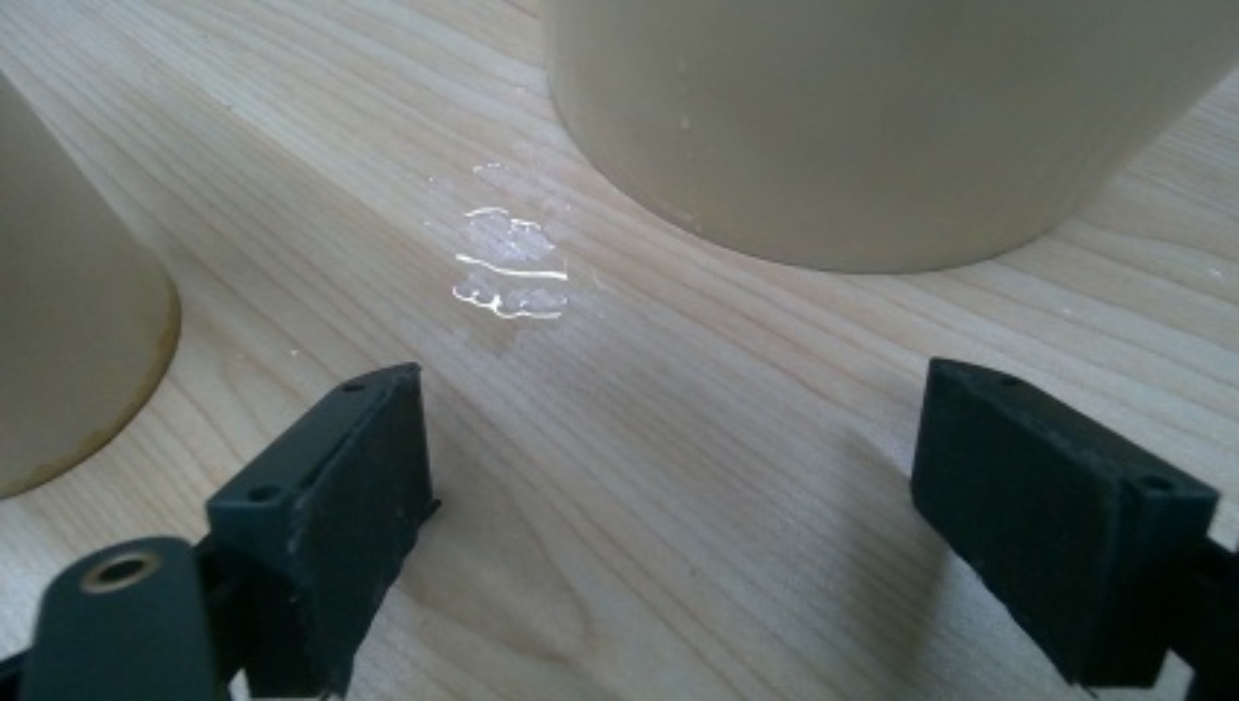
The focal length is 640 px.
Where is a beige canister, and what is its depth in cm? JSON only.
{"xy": [857, 135], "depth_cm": 9.4}
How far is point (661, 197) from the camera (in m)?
0.124
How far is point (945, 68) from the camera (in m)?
0.082
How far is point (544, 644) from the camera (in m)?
0.091
